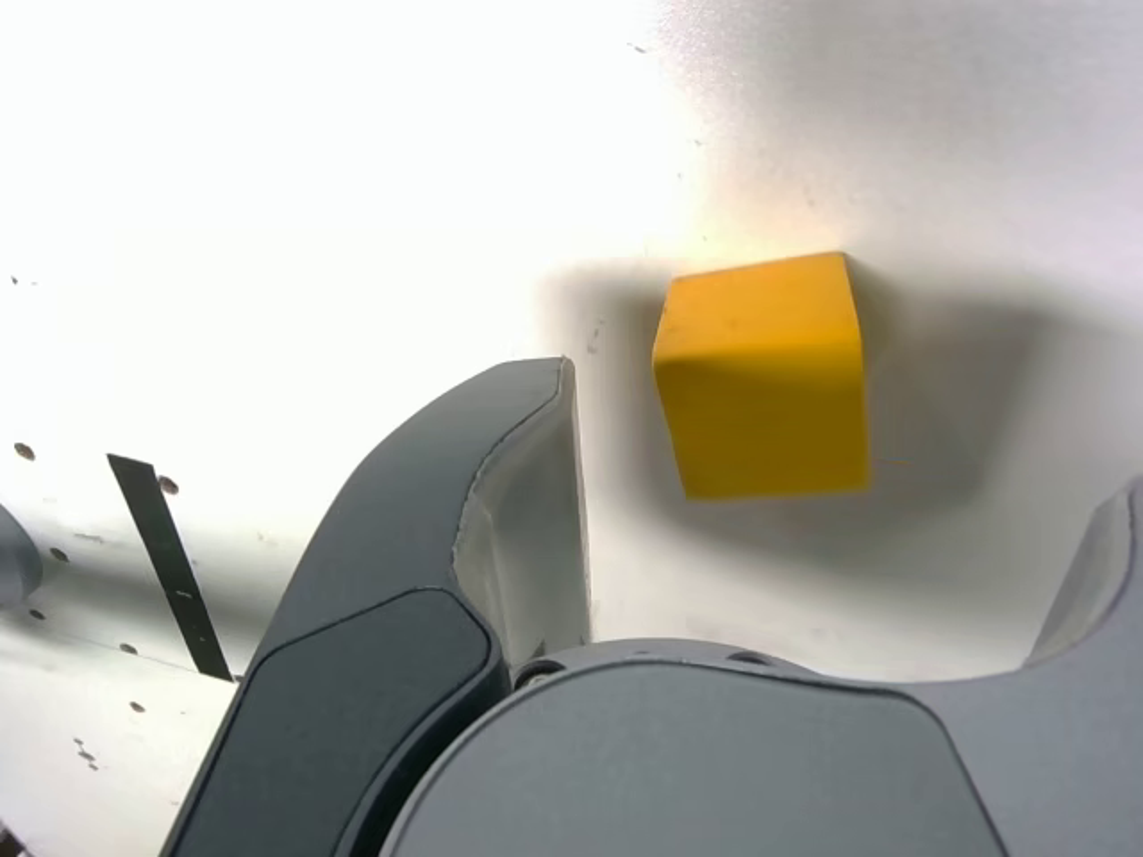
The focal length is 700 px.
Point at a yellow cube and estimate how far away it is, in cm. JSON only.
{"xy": [767, 375], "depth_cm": 13.8}
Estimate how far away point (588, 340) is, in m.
0.19
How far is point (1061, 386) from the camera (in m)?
0.17
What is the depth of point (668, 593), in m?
0.24
